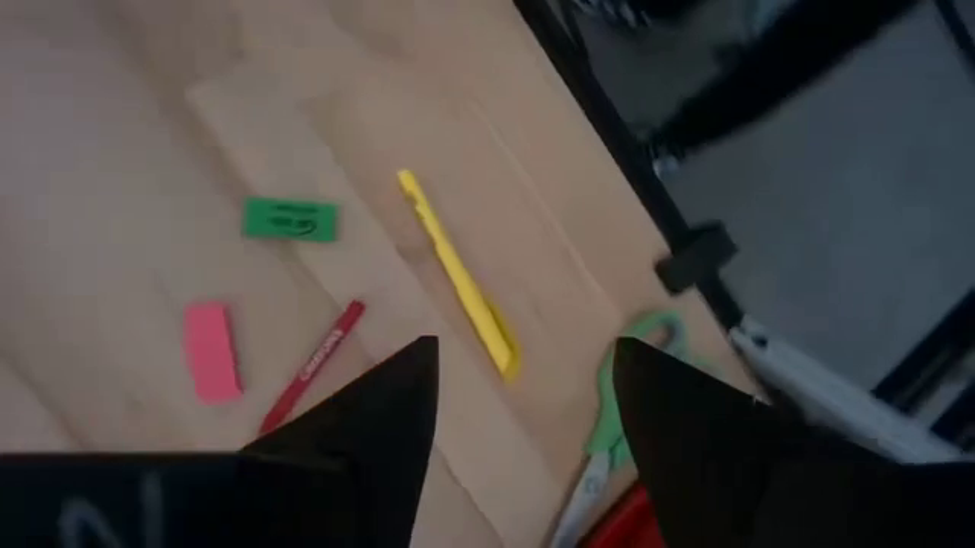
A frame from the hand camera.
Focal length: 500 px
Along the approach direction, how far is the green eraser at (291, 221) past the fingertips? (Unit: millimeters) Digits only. 164
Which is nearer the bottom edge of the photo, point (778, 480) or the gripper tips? Point (778, 480).
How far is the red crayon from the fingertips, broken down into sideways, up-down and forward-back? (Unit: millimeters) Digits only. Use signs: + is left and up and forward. [+106, -80, +136]
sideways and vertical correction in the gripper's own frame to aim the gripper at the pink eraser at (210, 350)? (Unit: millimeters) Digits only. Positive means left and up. [+154, -66]
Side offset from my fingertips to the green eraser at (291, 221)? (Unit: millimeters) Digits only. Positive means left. +118
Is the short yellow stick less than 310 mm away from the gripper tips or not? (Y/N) Y.
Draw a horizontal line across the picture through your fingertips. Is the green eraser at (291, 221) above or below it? Above.
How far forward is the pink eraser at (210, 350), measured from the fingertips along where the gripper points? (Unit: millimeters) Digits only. 127
